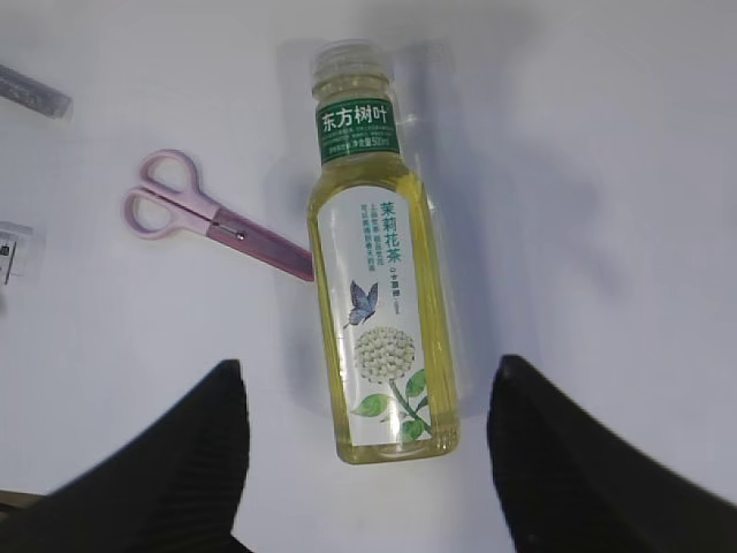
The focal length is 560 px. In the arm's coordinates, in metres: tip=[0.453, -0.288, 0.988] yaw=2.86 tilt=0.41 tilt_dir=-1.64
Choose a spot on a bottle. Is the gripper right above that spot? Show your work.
Bottle: at (374, 264)
Where the gripper would land: (387, 302)
Error right in the image ~ -0.006 m
Error up in the image ~ 0.017 m
Image right, in the arm's axes = (cos(yaw), sin(yaw)) = (cos(2.86), sin(2.86)) = (-0.961, 0.278)
Image up, in the arm's axes = (-sin(yaw), cos(yaw)) = (-0.278, -0.961)
Move = error right * image right + error up * image up = -0.006 * (-0.961, 0.278) + 0.017 * (-0.278, -0.961) = (0.001, -0.018) m
Goal = tip + move = (0.453, -0.288) + (0.001, -0.018) = (0.454, -0.306) m
Distance to move = sqrt(0.001**2 + (-0.018)**2) = 0.018 m
Lined up (within 0.02 m)? 0.018 < 0.02, so yes
